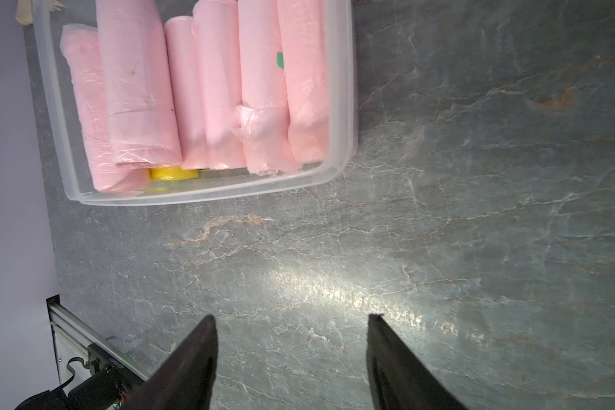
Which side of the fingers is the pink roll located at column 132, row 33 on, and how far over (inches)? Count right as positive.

-4.7

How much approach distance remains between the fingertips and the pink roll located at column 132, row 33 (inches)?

5.7

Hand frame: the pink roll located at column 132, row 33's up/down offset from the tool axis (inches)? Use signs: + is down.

-4.6

